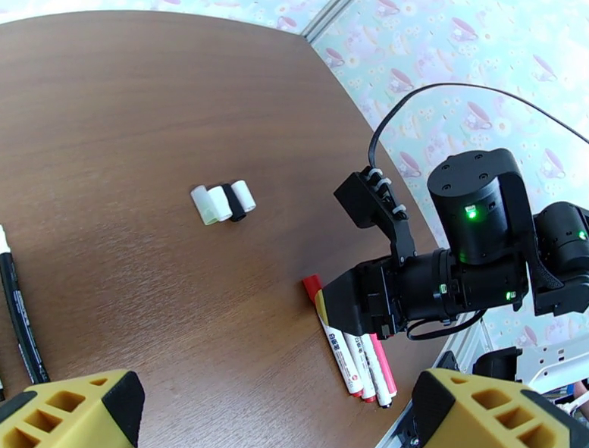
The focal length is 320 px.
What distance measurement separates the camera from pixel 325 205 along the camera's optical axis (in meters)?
0.420

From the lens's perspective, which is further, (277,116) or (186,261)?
(277,116)

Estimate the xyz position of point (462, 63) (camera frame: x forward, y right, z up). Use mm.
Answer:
(528, 353, 336)

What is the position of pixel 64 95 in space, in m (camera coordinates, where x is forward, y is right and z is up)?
(0.250, -0.245, 0.141)

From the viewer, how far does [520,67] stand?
445 millimetres

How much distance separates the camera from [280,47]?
22.31 inches

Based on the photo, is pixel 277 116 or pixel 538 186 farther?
pixel 538 186

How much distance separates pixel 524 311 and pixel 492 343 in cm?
11.5

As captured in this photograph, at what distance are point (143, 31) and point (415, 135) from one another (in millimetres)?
567

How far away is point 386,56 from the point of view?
0.632 m

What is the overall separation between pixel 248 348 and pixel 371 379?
158 millimetres

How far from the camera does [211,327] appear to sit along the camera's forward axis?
25.5 cm

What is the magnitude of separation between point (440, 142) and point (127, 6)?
26.07 inches

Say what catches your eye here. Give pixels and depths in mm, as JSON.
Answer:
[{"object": "pen", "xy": [336, 348], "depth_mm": 313}]

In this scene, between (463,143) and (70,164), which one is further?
(463,143)

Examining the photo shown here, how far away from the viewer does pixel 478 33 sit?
0.479 m

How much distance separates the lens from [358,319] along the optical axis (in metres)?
0.266

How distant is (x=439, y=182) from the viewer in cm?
19.9
